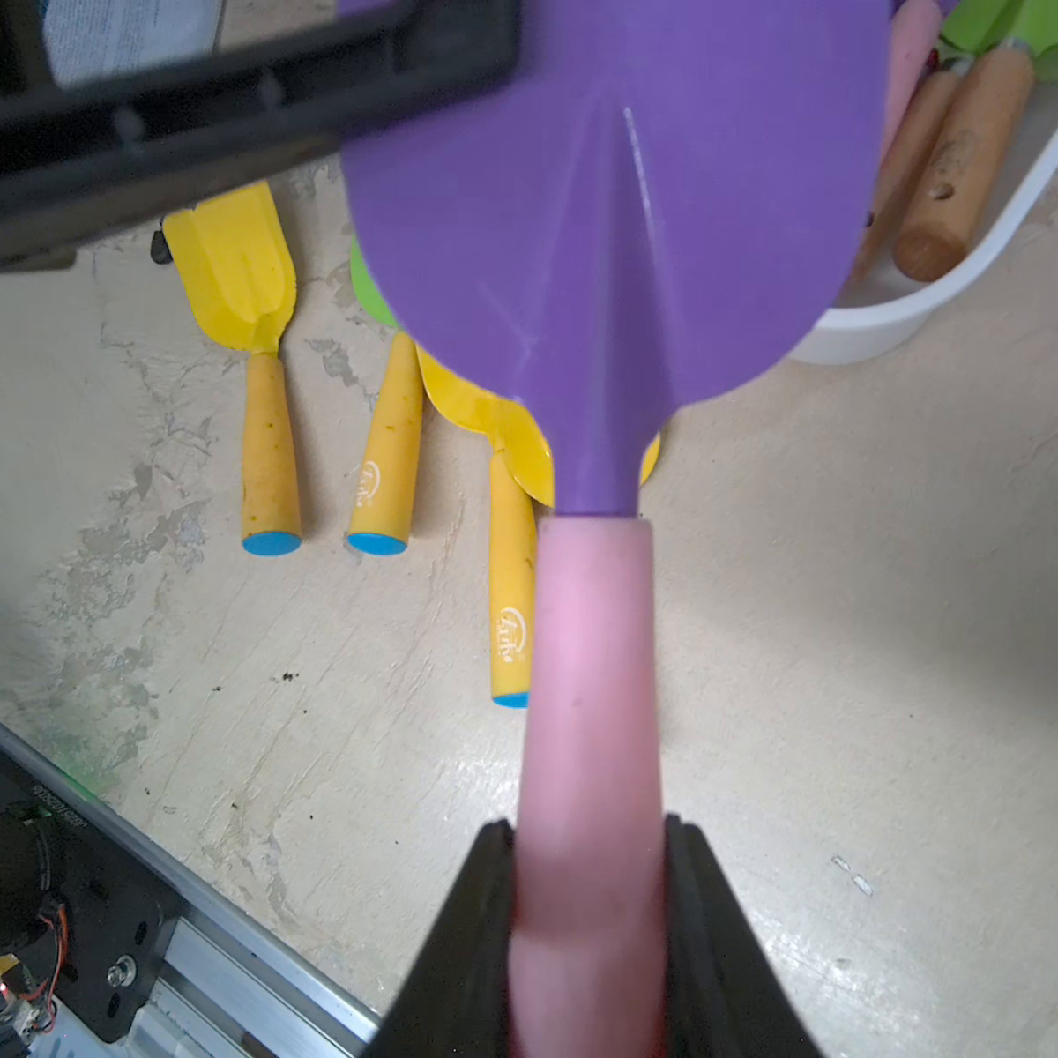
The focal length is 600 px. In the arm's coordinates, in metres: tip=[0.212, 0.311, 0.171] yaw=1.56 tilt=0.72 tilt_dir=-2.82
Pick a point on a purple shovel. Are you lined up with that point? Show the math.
Purple shovel: at (607, 233)
Going straight down, the gripper lands at: (591, 864)
Error right in the picture ~ 0.010 m
Error up in the picture ~ 0.083 m
Picture right, in the arm's axes = (cos(yaw), sin(yaw)) = (cos(1.56), sin(1.56)) = (0.011, 1.000)
Picture up, in the arm's axes = (-sin(yaw), cos(yaw)) = (-1.000, 0.011)
Move = error right * picture right + error up * picture up = 0.010 * (0.011, 1.000) + 0.083 * (-1.000, 0.011) = (-0.083, 0.011) m
New position = tip + move = (0.212, 0.311) + (-0.083, 0.011) = (0.129, 0.322) m
Length of the move = sqrt((-0.083)**2 + 0.011**2) = 0.084 m
Lined up (within 0.02 m)? 0.084 >= 0.02, so no
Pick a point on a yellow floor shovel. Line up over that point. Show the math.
Yellow floor shovel: at (231, 288)
Going straight down, the gripper lands at: (591, 864)
Error right in the picture ~ -0.243 m
Error up in the picture ~ 0.214 m
Picture right, in the arm's axes = (cos(yaw), sin(yaw)) = (cos(1.56), sin(1.56)) = (0.011, 1.000)
Picture up, in the arm's axes = (-sin(yaw), cos(yaw)) = (-1.000, 0.011)
Move = error right * picture right + error up * picture up = -0.243 * (0.011, 1.000) + 0.214 * (-1.000, 0.011) = (-0.217, -0.241) m
New position = tip + move = (0.212, 0.311) + (-0.217, -0.241) = (-0.005, 0.070) m
Length of the move = sqrt((-0.217)**2 + (-0.241)**2) = 0.324 m
Lined up to begin with (within 0.02 m)? 0.324 >= 0.02, so no
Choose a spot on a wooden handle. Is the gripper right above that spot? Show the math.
Wooden handle: at (948, 204)
Going straight down, the gripper lands at: (591, 864)
Error right in the picture ~ 0.091 m
Error up in the picture ~ 0.161 m
Picture right, in the arm's axes = (cos(yaw), sin(yaw)) = (cos(1.56), sin(1.56)) = (0.011, 1.000)
Picture up, in the arm's axes = (-sin(yaw), cos(yaw)) = (-1.000, 0.011)
Move = error right * picture right + error up * picture up = 0.091 * (0.011, 1.000) + 0.161 * (-1.000, 0.011) = (-0.160, 0.093) m
New position = tip + move = (0.212, 0.311) + (-0.160, 0.093) = (0.052, 0.404) m
Length of the move = sqrt((-0.160)**2 + 0.093**2) = 0.185 m
Lined up (within 0.02 m)? 0.185 >= 0.02, so no
